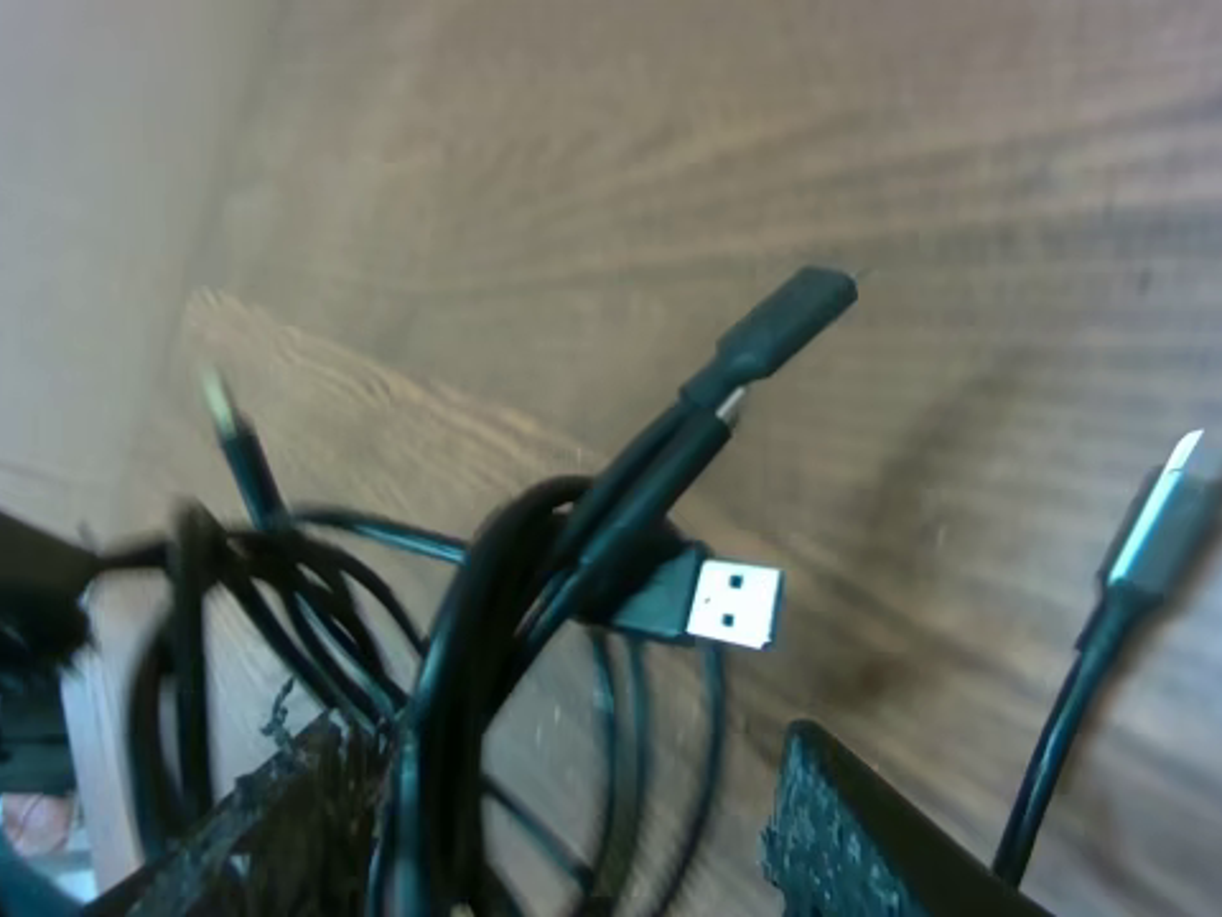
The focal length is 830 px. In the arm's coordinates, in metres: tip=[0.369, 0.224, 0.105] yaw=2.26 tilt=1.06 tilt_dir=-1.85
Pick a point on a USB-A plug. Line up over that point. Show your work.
USB-A plug: pixel (726, 604)
Where the gripper would land: (986, 769)
Gap right in the picture ≈ -0.006 m
Gap up in the picture ≈ 0.023 m
Picture right, in the arm's axes = (cos(yaw), sin(yaw)) = (cos(2.26), sin(2.26)) = (-0.636, 0.772)
Picture up, in the arm's axes = (-sin(yaw), cos(yaw)) = (-0.772, -0.636)
Move = gap right · picture right + gap up · picture up = -0.006 · (-0.636, 0.772) + 0.023 · (-0.772, -0.636) = (-0.014, -0.019) m
Goal = tip + move = (0.369, 0.224) + (-0.014, -0.019) = (0.355, 0.205) m
Distance to move = √((-0.014)² + (-0.019)²) = 0.024 m
Lined up before moving (within 0.02 m)? 0.024 ≥ 0.02, so no
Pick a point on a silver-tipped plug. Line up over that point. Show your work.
Silver-tipped plug: pixel (1159, 510)
Where the gripper would land: (986, 769)
Gap right in the picture ≈ 0.041 m
Gap up in the picture ≈ 0.045 m
Picture right, in the arm's axes = (cos(yaw), sin(yaw)) = (cos(2.26), sin(2.26)) = (-0.636, 0.772)
Picture up, in the arm's axes = (-sin(yaw), cos(yaw)) = (-0.772, -0.636)
Move = gap right · picture right + gap up · picture up = 0.041 · (-0.636, 0.772) + 0.045 · (-0.772, -0.636) = (-0.061, 0.003) m
Goal = tip + move = (0.369, 0.224) + (-0.061, 0.003) = (0.308, 0.227) m
Distance to move = √((-0.061)² + 0.003²) = 0.061 m
Lined up before moving (within 0.02 m)? 0.061 ≥ 0.02, so no
